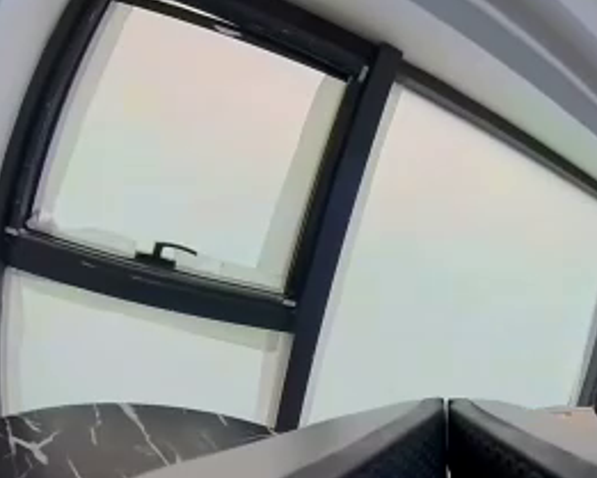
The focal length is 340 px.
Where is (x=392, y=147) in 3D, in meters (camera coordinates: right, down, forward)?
(0.307, -0.319, 1.145)

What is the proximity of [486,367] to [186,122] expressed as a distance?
1433 millimetres

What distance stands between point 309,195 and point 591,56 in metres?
1.101

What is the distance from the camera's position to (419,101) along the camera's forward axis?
3.754 feet

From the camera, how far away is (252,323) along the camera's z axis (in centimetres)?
106.3

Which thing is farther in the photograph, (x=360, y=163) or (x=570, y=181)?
(x=570, y=181)

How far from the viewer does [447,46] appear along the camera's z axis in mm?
865

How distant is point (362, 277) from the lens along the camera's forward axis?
1.160m

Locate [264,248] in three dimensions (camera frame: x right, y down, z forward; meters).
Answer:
(-0.105, 0.028, 1.113)

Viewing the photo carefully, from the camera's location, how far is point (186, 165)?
1.057m

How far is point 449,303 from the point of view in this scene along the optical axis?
1219mm

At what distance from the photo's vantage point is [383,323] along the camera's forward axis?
118.0cm

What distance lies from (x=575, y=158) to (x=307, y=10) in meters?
1.261

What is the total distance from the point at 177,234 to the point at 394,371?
854 mm

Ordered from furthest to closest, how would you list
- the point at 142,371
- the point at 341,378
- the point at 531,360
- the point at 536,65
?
the point at 531,360 > the point at 341,378 > the point at 142,371 > the point at 536,65

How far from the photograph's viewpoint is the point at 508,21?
788 millimetres

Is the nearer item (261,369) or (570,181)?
(261,369)
